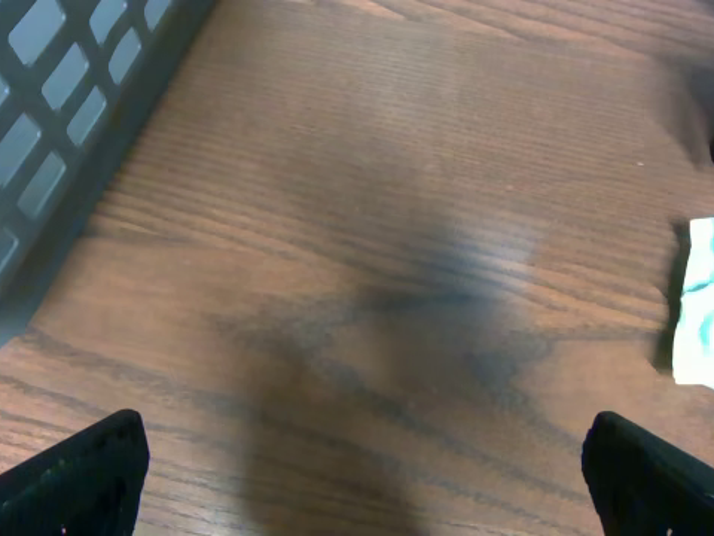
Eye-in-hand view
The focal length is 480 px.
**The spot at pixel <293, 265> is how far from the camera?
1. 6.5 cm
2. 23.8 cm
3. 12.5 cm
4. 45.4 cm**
2.

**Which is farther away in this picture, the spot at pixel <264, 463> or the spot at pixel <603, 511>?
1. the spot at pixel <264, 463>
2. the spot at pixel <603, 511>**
1.

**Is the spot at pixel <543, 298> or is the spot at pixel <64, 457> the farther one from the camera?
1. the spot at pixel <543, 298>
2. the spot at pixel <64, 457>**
1.

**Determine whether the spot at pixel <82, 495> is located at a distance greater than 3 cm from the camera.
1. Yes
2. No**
1.

